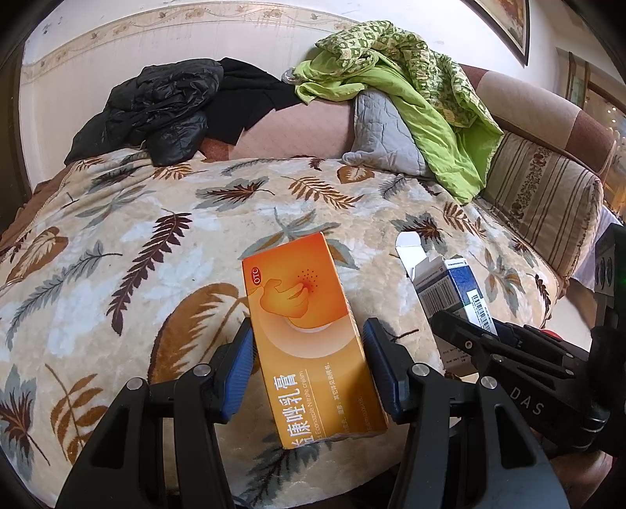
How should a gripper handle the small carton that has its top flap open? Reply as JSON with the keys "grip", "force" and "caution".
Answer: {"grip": "hold it by two opposite sides of the carton body, not by the open flap", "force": "light", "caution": "keep it upright so anything inside does not fall out, and avoid crushing the thin card"}
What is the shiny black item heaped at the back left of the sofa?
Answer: It is a crumpled black puffer-style jacket.
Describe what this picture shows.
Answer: A black gripper is closing around an orange carton with Chinese writing on a leaf-patterned sofa, with a smaller open carton nearby and clothes and cushions piled along the back.
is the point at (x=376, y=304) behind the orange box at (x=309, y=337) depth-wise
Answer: Yes
